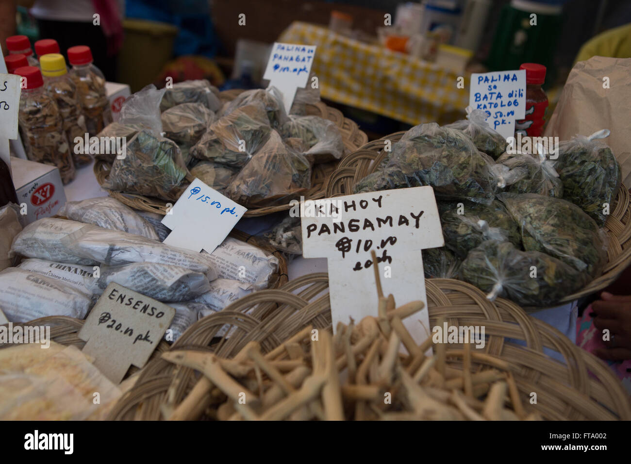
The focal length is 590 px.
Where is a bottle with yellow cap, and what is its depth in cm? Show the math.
Pixel: (65, 102)
Edge pixels: (50, 53), (85, 164)
Size in pixels = √((85 - 50)² + (164 - 53)²) = 116 px
Actual size ≈ 15.3 cm
Depth = focal length × actual size / size in pixels = 590 × 15.3 / 116 = 77.8 cm
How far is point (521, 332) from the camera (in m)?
0.535
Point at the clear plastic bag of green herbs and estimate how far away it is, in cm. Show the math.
Pixel: (437, 165)
Edge pixels: (362, 179), (493, 173)
Size in pixels = √((493 - 362)² + (179 - 173)²) = 131 px
Actual size ≈ 13.9 cm
Depth = focal length × actual size / size in pixels = 590 × 13.9 / 131 = 62.6 cm
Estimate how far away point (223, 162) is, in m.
0.737
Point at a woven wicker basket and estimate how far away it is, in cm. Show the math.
Pixel: (317, 169)
Edge pixels: (111, 195), (366, 139)
Size in pixels = √((366 - 111)² + (195 - 139)²) = 261 px
Actual size ≈ 35.7 cm
Depth = focal length × actual size / size in pixels = 590 × 35.7 / 261 = 80.7 cm
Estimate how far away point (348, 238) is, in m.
0.588
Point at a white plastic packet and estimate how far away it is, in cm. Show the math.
Pixel: (102, 246)
Edge pixels: (17, 237), (212, 263)
Size in pixels = √((212 - 17)² + (263 - 237)²) = 197 px
Actual size ≈ 20.9 cm
Depth = focal length × actual size / size in pixels = 590 × 20.9 / 197 = 62.6 cm
